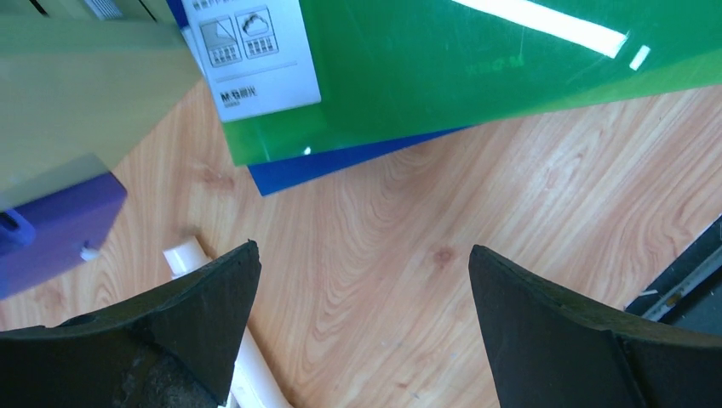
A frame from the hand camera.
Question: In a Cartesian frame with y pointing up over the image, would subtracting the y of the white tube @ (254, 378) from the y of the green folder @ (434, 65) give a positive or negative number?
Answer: positive

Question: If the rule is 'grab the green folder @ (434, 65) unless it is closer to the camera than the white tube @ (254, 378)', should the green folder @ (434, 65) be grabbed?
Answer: no

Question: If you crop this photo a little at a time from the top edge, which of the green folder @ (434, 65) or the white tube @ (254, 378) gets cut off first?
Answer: the green folder

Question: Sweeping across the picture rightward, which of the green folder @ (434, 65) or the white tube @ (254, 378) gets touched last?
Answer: the green folder

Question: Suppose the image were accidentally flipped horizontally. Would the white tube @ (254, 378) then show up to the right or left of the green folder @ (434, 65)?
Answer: right

